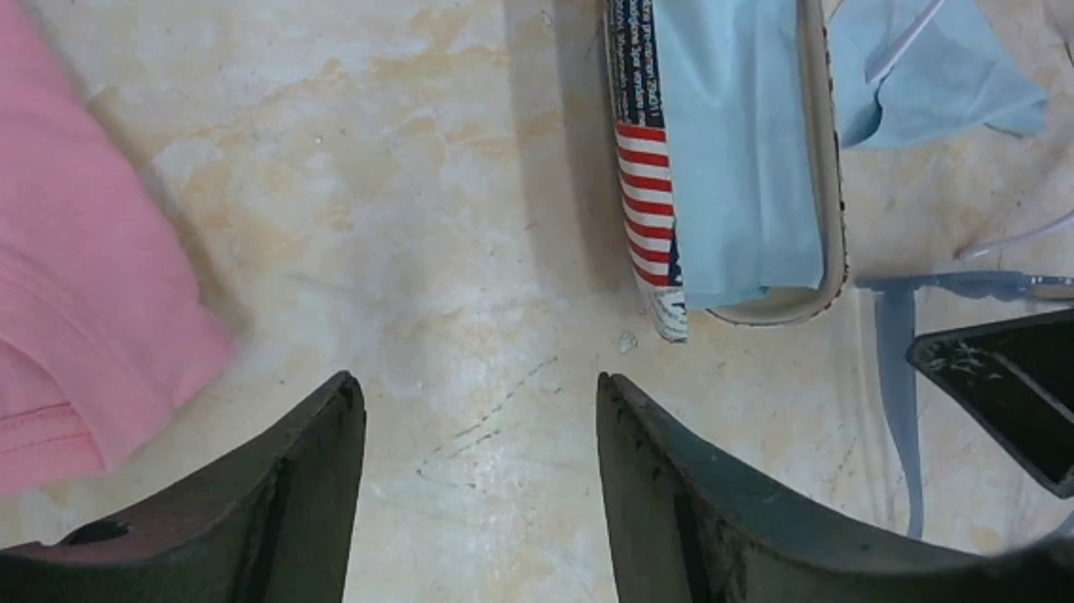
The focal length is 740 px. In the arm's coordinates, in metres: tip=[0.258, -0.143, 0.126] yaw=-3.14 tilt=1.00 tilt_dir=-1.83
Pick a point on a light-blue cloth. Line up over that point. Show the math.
Light-blue cloth: pixel (957, 80)
Going straight down, the gripper lands at: (363, 381)
Gap right in the picture ≈ 0.291 m
Gap up in the picture ≈ 0.144 m
Picture right, in the arm's axes = (cos(yaw), sin(yaw)) = (cos(-3.14), sin(-3.14)) = (-1.000, -0.002)
Picture up, in the arm's axes = (-sin(yaw), cos(yaw)) = (0.002, -1.000)
Move = gap right × picture right + gap up × picture up = 0.291 × (-1.000, -0.002) + 0.144 × (0.002, -1.000) = (-0.291, -0.145) m
Target = tip + move = (0.258, -0.143) + (-0.291, -0.145) = (-0.033, -0.288) m
Distance to move = √((-0.291)² + (-0.145)²) = 0.325 m
Lined up to begin with (within 0.02 m)? 0.325 ≥ 0.02, so no
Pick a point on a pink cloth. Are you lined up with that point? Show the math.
Pink cloth: pixel (38, 334)
Going straight down, the gripper lands at: (363, 381)
Gap right in the picture ≈ -0.094 m
Gap up in the picture ≈ 0.013 m
Picture right, in the arm's axes = (cos(yaw), sin(yaw)) = (cos(-3.14), sin(-3.14)) = (-1.000, -0.002)
Picture up, in the arm's axes = (-sin(yaw), cos(yaw)) = (0.002, -1.000)
Move = gap right × picture right + gap up × picture up = -0.094 × (-1.000, -0.002) + 0.013 × (0.002, -1.000) = (0.094, -0.013) m
Target = tip + move = (0.258, -0.143) + (0.094, -0.013) = (0.352, -0.156) m
Distance to move = √(0.094² + (-0.013)²) = 0.095 m
Lined up (within 0.02 m)? 0.095 ≥ 0.02, so no
